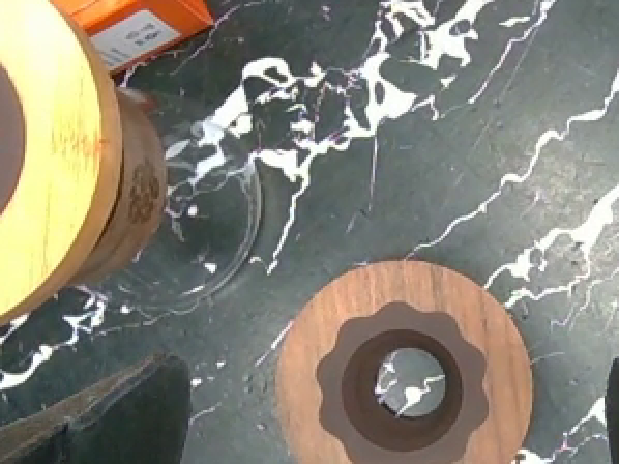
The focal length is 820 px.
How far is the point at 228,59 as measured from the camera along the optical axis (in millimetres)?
363

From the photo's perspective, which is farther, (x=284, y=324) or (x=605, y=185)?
(x=284, y=324)

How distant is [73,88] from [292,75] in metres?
0.15

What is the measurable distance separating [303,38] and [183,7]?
1.98 inches

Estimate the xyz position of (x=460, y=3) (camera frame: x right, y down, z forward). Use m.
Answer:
(0.063, -0.095, 0.339)

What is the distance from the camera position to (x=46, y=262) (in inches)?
8.44

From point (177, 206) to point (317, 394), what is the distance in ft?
0.35

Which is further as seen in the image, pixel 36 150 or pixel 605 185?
pixel 605 185

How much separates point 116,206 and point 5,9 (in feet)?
0.18

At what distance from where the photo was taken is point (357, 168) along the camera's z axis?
1.133ft

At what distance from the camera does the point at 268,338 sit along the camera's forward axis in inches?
13.79

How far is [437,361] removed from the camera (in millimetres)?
331

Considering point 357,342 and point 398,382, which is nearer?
point 357,342

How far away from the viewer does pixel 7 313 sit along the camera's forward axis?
219 millimetres

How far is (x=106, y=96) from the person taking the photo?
22.0 cm

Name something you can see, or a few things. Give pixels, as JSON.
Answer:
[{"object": "brown wooden ring", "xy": [404, 388]}]

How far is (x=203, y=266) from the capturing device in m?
0.36

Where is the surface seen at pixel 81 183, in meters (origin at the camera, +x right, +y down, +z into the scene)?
(-0.055, -0.012, 0.214)
